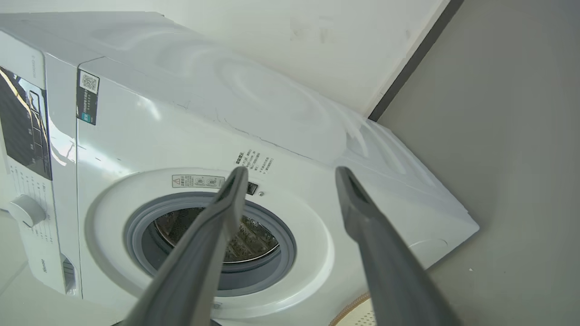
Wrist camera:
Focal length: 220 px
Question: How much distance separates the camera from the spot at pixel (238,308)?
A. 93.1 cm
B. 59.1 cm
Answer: B.

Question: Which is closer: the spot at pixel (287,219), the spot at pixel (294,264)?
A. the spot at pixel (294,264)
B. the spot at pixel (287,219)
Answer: B.

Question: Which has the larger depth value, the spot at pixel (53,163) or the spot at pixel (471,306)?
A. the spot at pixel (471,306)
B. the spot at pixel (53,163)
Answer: A.

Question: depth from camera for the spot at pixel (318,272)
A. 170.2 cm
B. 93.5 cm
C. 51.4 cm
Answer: C.

